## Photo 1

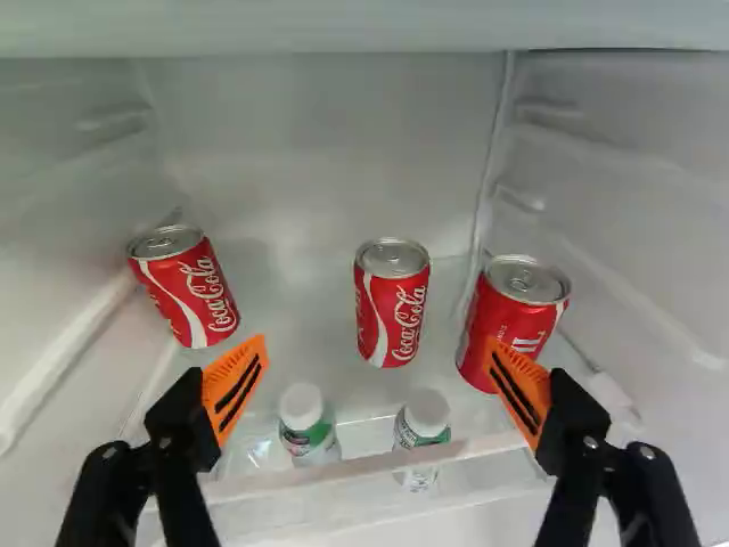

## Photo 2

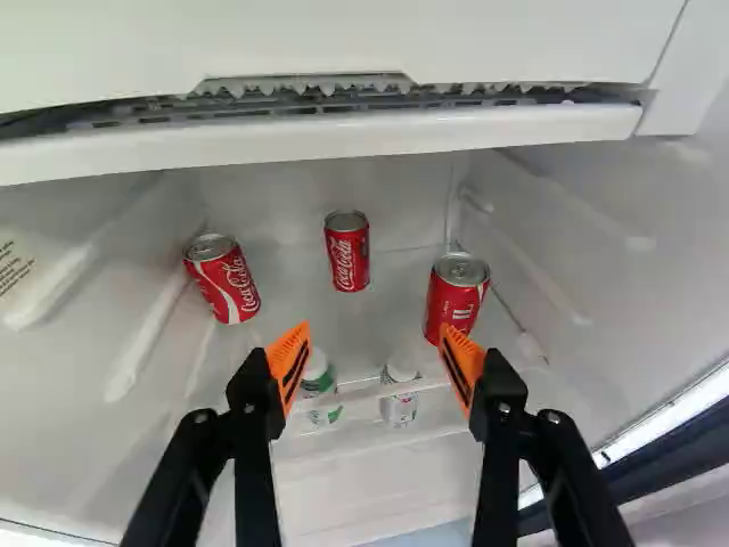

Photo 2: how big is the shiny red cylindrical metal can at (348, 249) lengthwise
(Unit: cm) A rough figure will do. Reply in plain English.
Measured along its longest side, the shiny red cylindrical metal can at (348, 249) is about 11 cm.
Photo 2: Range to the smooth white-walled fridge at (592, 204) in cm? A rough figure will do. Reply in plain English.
The range from the camera to the smooth white-walled fridge at (592, 204) is 23 cm.
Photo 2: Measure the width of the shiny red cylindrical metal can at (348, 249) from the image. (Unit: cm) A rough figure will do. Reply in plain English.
Width-wise, the shiny red cylindrical metal can at (348, 249) comes in at 5 cm.
